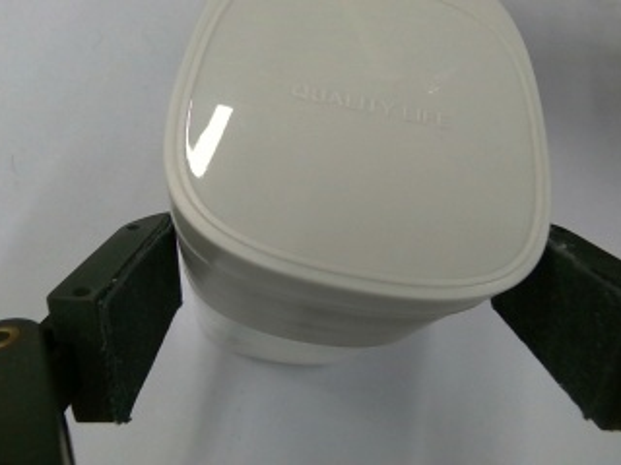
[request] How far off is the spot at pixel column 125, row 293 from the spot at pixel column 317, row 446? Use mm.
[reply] 120 mm
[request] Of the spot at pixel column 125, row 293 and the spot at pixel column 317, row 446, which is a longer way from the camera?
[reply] the spot at pixel column 317, row 446
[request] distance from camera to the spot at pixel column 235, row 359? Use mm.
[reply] 168 mm
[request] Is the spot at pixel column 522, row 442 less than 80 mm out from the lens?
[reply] no
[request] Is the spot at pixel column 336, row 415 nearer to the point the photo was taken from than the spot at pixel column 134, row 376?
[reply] no
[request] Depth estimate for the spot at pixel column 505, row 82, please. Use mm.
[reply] 82 mm
